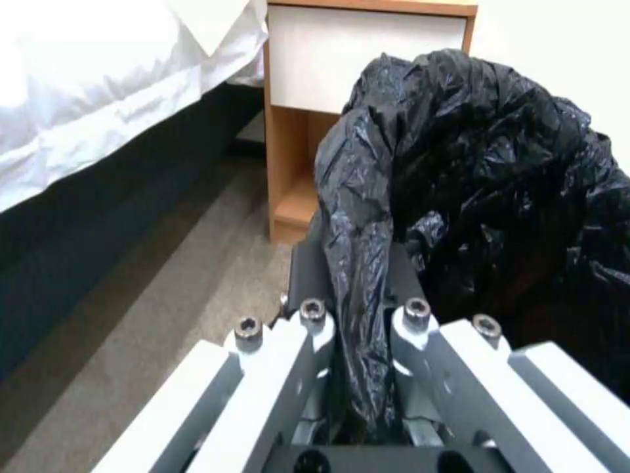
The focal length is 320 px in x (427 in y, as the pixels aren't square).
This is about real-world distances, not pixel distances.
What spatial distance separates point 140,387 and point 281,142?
49.5 centimetres

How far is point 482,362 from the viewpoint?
7.1 cm

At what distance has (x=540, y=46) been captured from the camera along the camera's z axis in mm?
853

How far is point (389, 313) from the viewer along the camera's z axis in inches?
3.83

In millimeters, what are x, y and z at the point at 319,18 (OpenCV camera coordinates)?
(9, -307, 598)

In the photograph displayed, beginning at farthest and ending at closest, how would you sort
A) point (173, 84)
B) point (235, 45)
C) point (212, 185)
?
point (212, 185) > point (235, 45) > point (173, 84)

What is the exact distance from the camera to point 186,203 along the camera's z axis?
0.966m

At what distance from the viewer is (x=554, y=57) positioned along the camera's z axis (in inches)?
33.60

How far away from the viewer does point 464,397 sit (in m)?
0.072

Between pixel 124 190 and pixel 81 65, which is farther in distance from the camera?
pixel 124 190

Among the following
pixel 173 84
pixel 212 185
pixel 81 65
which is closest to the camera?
pixel 81 65

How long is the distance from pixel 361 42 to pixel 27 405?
0.752 meters

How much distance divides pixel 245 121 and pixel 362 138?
0.775 m

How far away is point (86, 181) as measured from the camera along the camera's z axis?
393 mm

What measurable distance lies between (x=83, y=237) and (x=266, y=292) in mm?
379

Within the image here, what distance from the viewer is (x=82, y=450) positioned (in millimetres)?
485

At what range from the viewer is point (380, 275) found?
0.099m

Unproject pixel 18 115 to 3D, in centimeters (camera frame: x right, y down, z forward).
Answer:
(-25.3, -7.7, 26.9)

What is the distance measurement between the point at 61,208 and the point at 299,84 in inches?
17.64

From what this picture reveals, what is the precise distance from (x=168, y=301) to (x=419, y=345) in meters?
0.707

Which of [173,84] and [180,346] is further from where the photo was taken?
[180,346]

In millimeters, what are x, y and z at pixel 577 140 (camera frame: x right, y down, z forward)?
(139, -37, 166)

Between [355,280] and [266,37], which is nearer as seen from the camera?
[355,280]
